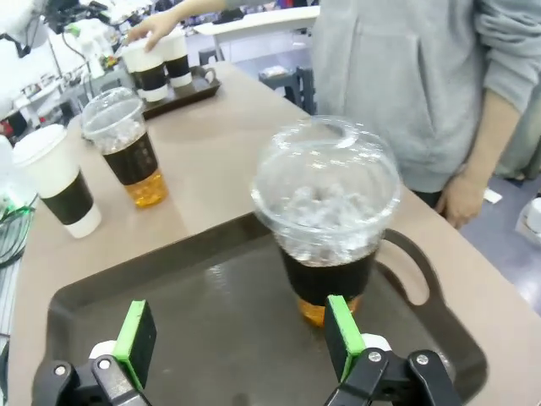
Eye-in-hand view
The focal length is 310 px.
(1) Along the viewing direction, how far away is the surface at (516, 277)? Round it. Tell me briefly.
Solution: The surface at (516, 277) is at a depth of 112 centimeters.
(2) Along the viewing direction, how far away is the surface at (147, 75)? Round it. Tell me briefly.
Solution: The surface at (147, 75) is at a depth of 68 centimeters.
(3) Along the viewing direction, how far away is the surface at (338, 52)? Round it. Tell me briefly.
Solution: The surface at (338, 52) is at a depth of 46 centimeters.
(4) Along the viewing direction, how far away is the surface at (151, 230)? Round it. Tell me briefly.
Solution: The surface at (151, 230) is at a depth of 40 centimeters.
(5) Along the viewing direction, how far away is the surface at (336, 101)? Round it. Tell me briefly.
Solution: The surface at (336, 101) is at a depth of 53 centimeters.
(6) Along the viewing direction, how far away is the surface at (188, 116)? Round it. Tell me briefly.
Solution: The surface at (188, 116) is at a depth of 67 centimeters.
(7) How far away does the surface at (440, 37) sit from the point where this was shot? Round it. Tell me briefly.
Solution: In camera coordinates, the surface at (440, 37) has a depth of 33 centimeters.
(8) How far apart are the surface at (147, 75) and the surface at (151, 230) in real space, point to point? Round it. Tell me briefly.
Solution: Measured in 3D, the distance from the surface at (147, 75) to the surface at (151, 230) is 49 centimeters.
